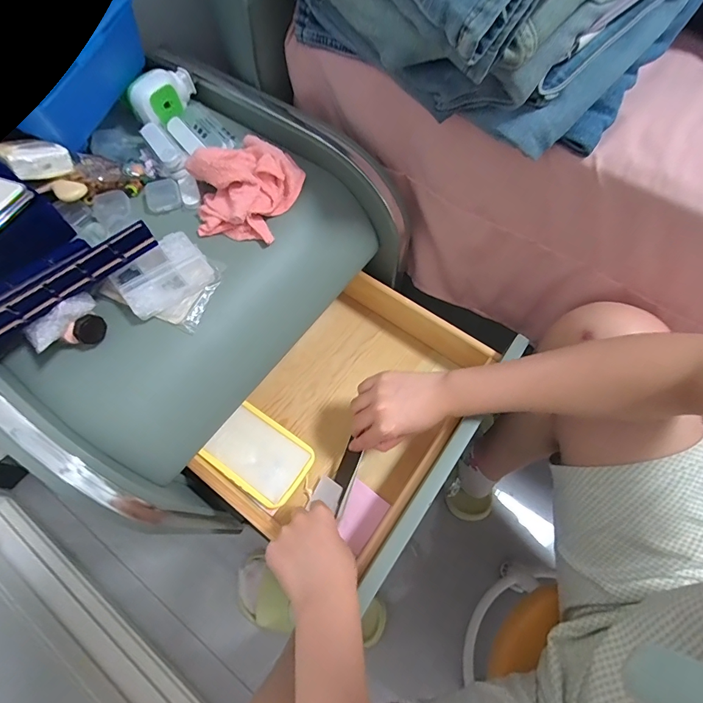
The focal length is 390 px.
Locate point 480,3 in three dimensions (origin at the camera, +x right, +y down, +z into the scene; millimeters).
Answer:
(82, -222, 248)

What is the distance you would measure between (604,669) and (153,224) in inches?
22.66

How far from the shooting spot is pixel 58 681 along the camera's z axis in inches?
20.85

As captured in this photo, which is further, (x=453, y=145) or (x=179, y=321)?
(x=453, y=145)

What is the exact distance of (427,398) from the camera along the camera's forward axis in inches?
15.91

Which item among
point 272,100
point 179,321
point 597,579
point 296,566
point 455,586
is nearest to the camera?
point 296,566

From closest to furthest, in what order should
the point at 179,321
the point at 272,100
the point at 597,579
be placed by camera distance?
the point at 179,321, the point at 597,579, the point at 272,100

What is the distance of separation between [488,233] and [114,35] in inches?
17.44

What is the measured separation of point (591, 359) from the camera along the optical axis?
347 mm

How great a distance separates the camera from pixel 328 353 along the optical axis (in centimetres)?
54.8

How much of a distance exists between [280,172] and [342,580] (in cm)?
39.3

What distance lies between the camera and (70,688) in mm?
538

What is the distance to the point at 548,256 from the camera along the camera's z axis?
446 mm

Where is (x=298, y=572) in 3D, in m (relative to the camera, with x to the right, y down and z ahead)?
(-0.044, 0.185, 0.323)

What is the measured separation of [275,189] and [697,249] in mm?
407

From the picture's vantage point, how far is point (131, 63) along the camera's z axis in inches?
16.83

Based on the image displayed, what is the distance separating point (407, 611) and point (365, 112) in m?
0.788

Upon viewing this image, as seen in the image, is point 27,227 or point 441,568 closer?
point 27,227

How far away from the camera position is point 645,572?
39.0cm

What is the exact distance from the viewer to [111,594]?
0.663 m

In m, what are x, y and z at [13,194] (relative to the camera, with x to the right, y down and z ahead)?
(-0.277, -0.129, 0.318)

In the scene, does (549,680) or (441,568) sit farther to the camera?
(441,568)

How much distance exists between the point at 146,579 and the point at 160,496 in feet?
1.492
